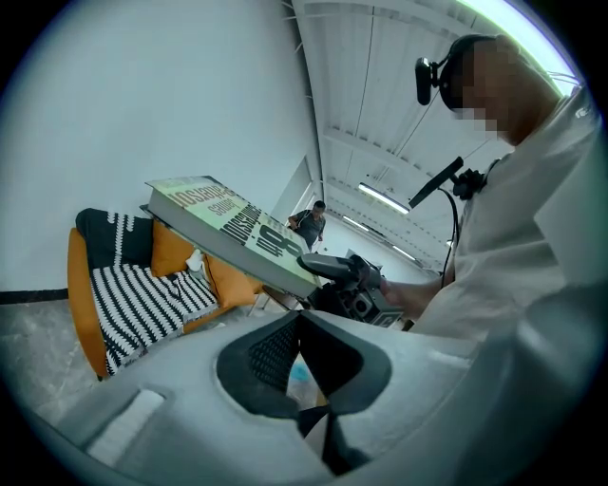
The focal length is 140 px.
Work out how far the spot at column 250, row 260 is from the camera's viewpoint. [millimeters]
~157 mm

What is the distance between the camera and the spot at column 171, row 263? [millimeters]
~693 mm

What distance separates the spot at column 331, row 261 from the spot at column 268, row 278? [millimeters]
~101 mm

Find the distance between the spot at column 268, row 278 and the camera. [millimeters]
~173 mm

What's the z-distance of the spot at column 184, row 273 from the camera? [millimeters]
~756 mm

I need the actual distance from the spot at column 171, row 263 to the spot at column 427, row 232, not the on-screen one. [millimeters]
~4394 mm

